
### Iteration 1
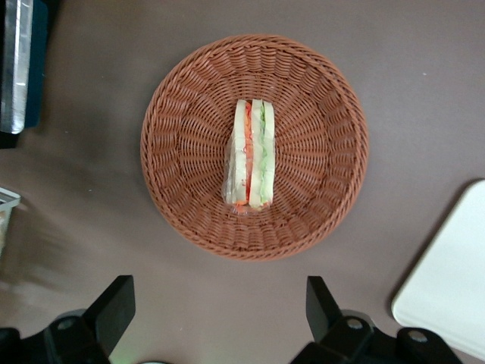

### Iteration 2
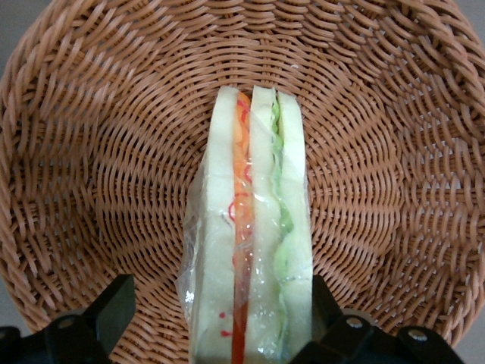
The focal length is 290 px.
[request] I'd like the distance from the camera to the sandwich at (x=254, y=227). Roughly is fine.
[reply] 12 cm
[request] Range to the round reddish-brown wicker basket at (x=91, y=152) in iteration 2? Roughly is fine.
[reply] 20 cm
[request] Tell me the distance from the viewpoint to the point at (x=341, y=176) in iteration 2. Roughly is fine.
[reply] 20 cm
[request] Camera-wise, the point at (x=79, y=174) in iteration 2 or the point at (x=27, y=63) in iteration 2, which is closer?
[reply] The point at (x=27, y=63) in iteration 2
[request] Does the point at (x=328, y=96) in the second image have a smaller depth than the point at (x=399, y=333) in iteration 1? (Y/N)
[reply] N
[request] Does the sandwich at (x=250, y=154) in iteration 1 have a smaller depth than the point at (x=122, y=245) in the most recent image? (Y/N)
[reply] N
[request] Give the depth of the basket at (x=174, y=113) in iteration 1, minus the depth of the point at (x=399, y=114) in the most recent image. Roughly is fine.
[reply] 21 cm
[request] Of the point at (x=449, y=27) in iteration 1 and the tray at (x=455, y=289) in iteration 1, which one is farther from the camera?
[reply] The tray at (x=455, y=289) in iteration 1
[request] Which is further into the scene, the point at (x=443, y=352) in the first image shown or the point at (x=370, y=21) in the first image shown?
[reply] The point at (x=370, y=21) in the first image shown
